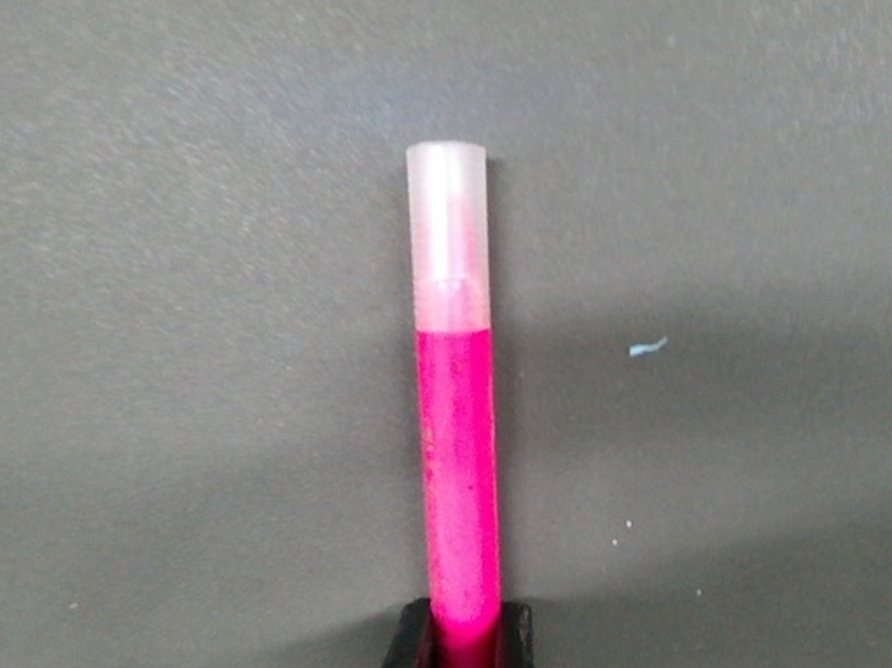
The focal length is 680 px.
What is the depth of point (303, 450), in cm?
15.4
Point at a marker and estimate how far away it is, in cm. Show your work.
Pixel: (459, 499)
Endpoints: (422, 449), (495, 447)
Span in pixels = √((495 − 422)² + (449 − 447)²) = 73 px
Real span ≈ 1.5 cm
Depth = focal length × real span / span in pixels = 680 × 1.5 / 73 = 14.0 cm
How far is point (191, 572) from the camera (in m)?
0.160
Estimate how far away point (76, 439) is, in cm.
15.2
